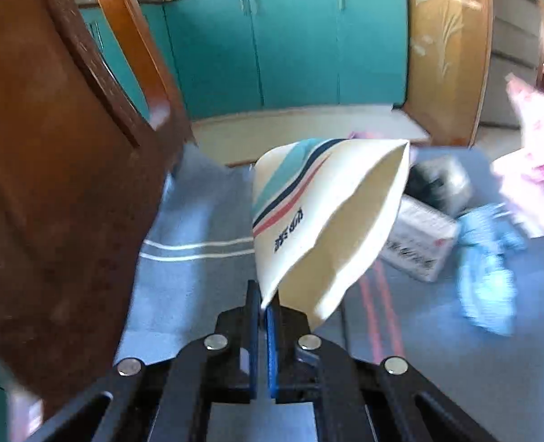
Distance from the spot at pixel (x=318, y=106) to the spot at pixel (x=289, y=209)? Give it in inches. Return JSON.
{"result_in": 59.1}
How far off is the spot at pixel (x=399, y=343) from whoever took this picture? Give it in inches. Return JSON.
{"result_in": 6.2}
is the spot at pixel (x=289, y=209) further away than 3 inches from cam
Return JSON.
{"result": true}
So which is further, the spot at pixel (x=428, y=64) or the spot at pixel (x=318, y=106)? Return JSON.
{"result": "spot at pixel (x=318, y=106)"}
